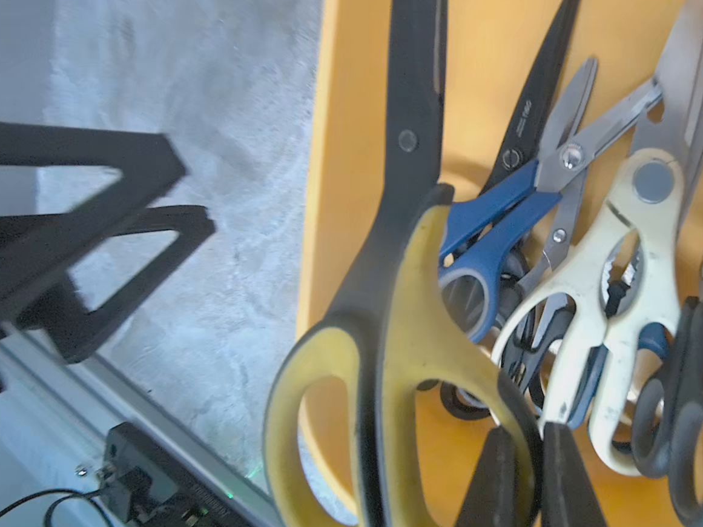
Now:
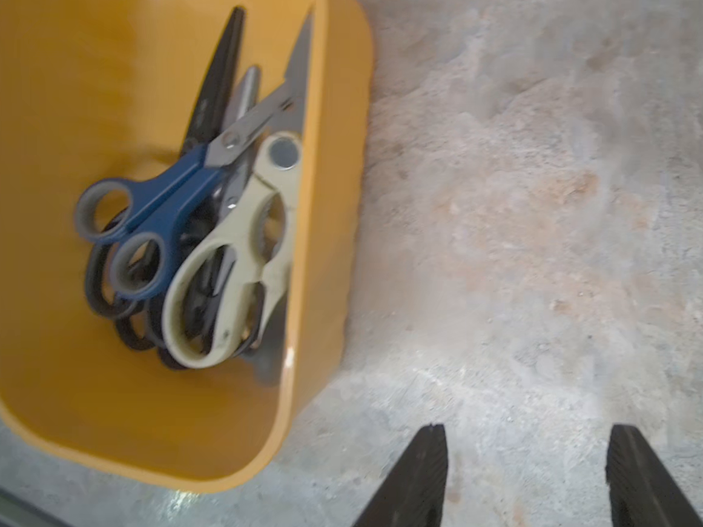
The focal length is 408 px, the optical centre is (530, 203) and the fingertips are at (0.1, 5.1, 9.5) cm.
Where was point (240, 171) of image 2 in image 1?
[571, 199]
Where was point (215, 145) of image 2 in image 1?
[550, 162]
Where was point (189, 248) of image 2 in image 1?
[507, 289]
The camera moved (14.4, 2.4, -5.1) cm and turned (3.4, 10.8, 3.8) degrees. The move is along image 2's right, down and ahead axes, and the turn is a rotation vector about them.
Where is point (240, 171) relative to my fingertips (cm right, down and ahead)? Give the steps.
Same point in image 1: (571, 199)
Lens distortion: small
Without the rotation = (571, 199) rotated by (-3.4, -10.8, -3.8) degrees = (494, 223)
Disparity in x = 494 - 240 = 254 px
Pixels from centre = 494 - 530 = -36 px
Depth = (focal length × move right - pixels from centre × move ahead) / disparity = (408 × 14.4 - (-36) × (-5.1)) / 254 = (5875.2 - 183.6) / 254 = 5691.6 / 254 = 22.4 cm
Right of the camera = (x - centre x) × depth / focal length = (240 - 530) × 22.4 / 408 = -15.9 cm
Down from the camera = (y - centre y) × depth / focal length = (171 - 203) × 22.4 / 408 = -1.8 cm
Offset = (right, down, depth) - fingertips = (-15.9, -1.8, 22.4) - (0.1, 5.1, 9.5) = (-16.0, -6.9, 12.9) cm
Between the fingers? no
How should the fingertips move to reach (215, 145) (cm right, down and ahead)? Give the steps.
Same point in image 1: (550, 162)
Lens distortion: small
Without the rotation = (550, 162) rotated by (-3.4, -10.8, -3.8) degrees = (471, 187)
Disparity in x = 471 - 215 = 256 px
Pixels from centre = 471 - 530 = -59 px
Depth = (focal length × move right - pixels from centre × move ahead) / disparity = (408 × 14.4 - (-59) × (-5.1)) / 256 = (5875.2 - 300.9) / 256 = 5574.3 / 256 = 21.8 cm
Right of the camera ≈ -16.8 cm
Down from the camera ≈ -2.9 cm
Offset = (right, down, depth) - fingertips = (-16.8, -2.9, 21.8) - (0.1, 5.1, 9.5) = (-16.9, -8.0, 12.3) cm
Between the fingers? no
